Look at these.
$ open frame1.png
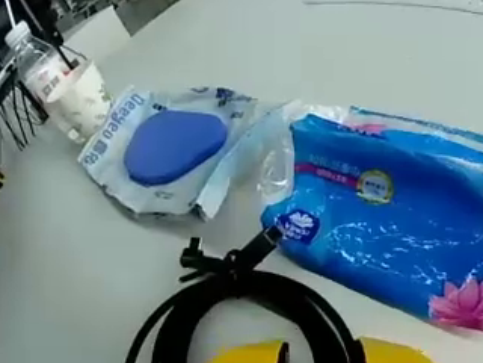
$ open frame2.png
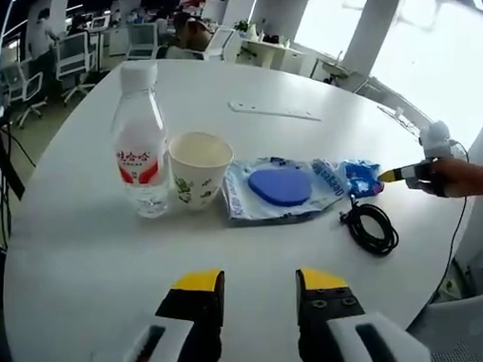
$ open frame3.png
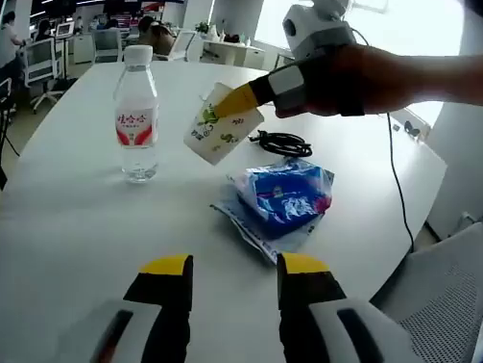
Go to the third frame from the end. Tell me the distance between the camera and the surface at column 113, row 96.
428 millimetres from the camera.
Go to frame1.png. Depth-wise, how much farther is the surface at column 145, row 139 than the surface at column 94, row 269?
It's 54 millimetres deeper.
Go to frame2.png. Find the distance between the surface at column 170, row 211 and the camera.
The camera is 247 millimetres from the surface at column 170, row 211.
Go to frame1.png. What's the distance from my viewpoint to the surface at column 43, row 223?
Maybe 307 millimetres.
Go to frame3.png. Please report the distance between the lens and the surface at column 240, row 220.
Estimated at 226 millimetres.
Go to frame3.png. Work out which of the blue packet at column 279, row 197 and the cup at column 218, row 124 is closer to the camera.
The cup, it seems.
